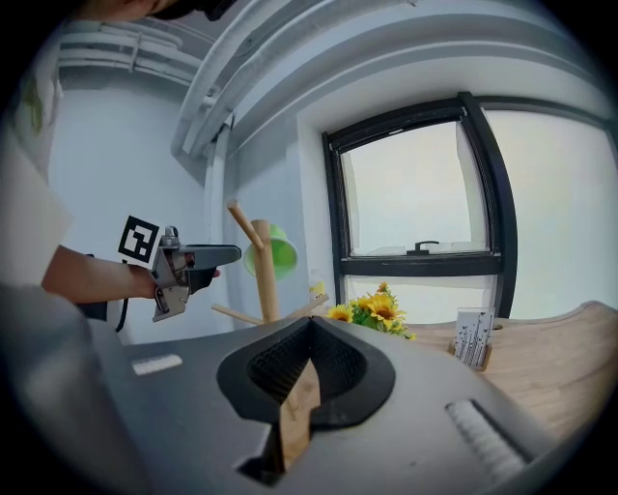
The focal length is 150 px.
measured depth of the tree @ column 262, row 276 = 15.3 cm
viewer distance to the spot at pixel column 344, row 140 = 78.3 cm
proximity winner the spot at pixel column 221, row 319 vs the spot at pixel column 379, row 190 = The spot at pixel column 379, row 190
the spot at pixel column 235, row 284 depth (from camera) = 111.1 cm
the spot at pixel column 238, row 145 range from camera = 106.6 cm
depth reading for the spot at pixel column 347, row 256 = 85.5 cm
